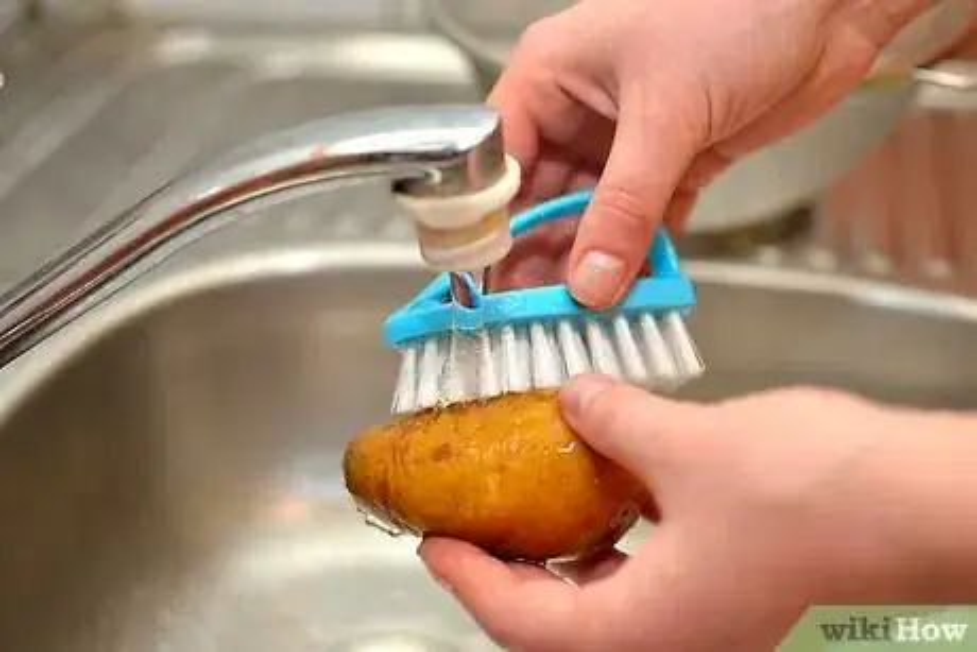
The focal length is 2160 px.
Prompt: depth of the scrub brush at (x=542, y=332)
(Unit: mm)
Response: about 687 mm

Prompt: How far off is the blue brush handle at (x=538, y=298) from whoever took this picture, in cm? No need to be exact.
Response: about 69 cm

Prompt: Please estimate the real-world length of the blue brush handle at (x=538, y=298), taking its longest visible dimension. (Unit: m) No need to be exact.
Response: about 0.09 m

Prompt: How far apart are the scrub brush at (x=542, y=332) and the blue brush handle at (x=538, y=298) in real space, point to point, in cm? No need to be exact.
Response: about 1 cm

